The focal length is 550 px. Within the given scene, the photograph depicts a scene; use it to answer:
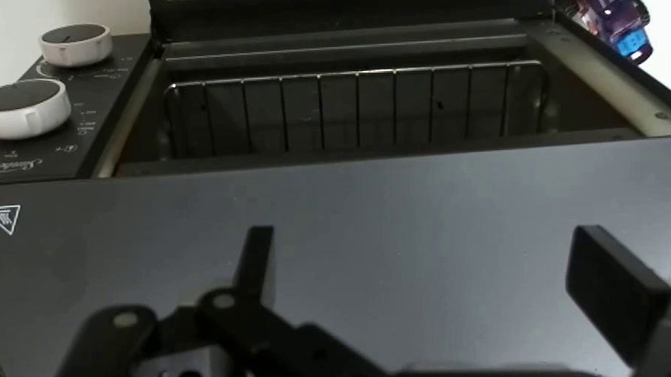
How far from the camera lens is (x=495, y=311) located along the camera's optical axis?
291 millimetres

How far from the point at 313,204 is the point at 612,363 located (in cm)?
20.1

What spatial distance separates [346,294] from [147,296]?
98mm

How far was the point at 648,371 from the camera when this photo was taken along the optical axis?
0.286 ft

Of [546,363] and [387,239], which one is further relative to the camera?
[546,363]

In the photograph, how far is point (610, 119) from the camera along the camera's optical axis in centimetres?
28.1

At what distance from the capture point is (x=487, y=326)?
0.30 m

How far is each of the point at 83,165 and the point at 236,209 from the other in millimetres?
72

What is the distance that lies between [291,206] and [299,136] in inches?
5.49

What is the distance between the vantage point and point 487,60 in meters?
0.37

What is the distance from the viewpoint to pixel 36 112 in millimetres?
255

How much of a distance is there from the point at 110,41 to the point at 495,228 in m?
0.26

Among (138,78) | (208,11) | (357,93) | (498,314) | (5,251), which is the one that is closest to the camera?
(5,251)

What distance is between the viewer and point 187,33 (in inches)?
15.54

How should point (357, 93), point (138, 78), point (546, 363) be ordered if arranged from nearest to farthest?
point (546, 363)
point (138, 78)
point (357, 93)

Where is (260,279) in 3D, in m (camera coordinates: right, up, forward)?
(-0.017, -0.021, 0.126)

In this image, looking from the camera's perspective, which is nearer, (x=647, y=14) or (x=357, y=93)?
(x=357, y=93)

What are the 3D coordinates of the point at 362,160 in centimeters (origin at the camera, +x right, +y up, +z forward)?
(1.2, 1.2, 24.1)

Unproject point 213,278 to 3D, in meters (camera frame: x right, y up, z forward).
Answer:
(-0.059, -0.043, 0.264)

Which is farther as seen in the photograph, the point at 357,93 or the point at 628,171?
the point at 357,93

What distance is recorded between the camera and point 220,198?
9.60 inches

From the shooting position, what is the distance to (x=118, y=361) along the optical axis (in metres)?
0.09

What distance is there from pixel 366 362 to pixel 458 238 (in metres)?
0.18
